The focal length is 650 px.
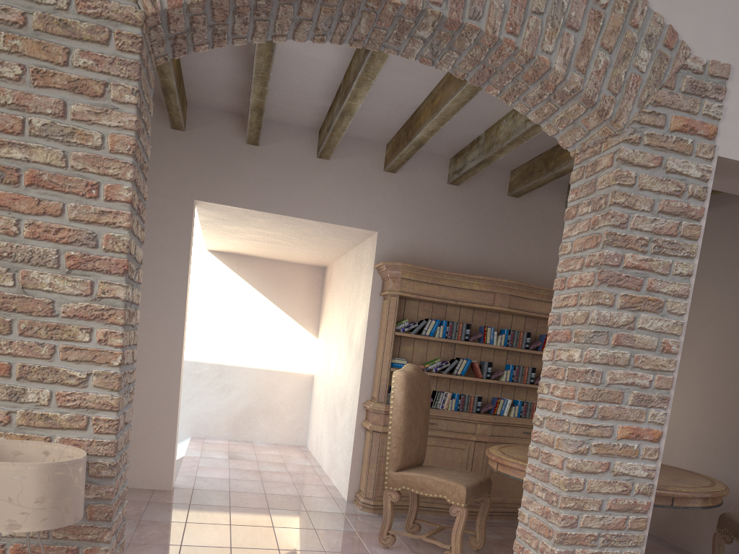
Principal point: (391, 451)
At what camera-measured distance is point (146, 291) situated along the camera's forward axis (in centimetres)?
492

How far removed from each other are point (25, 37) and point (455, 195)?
12.5 ft

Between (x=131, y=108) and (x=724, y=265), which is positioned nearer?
(x=131, y=108)

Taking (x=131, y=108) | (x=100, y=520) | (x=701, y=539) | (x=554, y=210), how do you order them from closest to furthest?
(x=131, y=108) < (x=100, y=520) < (x=701, y=539) < (x=554, y=210)

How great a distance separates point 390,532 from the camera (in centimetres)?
432

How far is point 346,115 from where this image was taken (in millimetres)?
4068

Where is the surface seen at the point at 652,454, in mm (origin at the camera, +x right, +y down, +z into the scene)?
(1131, 10, 2834)

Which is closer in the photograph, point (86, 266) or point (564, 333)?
point (86, 266)

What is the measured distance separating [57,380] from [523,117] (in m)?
3.16

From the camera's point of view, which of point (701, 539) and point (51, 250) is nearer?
point (51, 250)

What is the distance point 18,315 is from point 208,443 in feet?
18.3

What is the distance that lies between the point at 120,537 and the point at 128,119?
4.97 feet

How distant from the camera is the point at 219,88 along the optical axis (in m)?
4.41

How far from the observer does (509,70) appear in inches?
101

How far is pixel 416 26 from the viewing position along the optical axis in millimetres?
2424

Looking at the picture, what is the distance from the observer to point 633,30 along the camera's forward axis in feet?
8.21

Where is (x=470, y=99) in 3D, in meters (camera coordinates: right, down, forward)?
(0.43, -1.93, 3.58)

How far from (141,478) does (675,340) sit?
402 cm

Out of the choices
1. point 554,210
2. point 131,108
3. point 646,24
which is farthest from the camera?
point 554,210

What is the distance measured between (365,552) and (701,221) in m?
2.64

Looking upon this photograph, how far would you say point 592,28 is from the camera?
8.05 feet

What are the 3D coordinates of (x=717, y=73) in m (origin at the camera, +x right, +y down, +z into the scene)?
(1.30, -1.51, 2.61)

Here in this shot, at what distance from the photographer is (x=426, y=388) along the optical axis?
4481 mm
